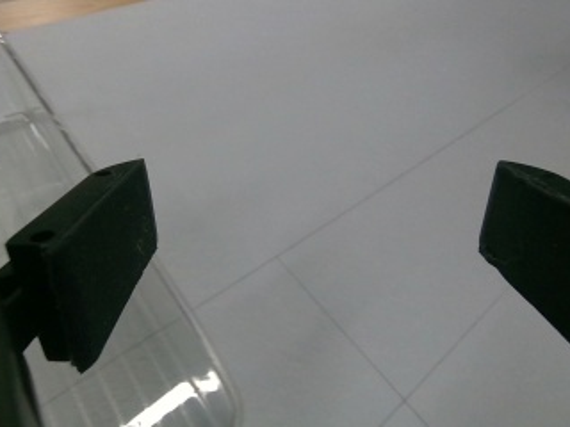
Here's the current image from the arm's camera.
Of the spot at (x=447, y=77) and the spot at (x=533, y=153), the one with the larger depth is the spot at (x=447, y=77).
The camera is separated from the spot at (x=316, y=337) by 18.1 centimeters.
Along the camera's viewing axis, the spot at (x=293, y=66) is 32.4 centimeters out.
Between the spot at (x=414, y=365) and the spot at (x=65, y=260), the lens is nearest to the spot at (x=65, y=260).
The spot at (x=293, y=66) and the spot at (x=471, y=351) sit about 25.0 centimeters from each other.
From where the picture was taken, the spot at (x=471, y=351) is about 18.5 centimeters away.
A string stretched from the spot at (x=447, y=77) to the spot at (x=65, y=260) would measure 35.7 centimeters.
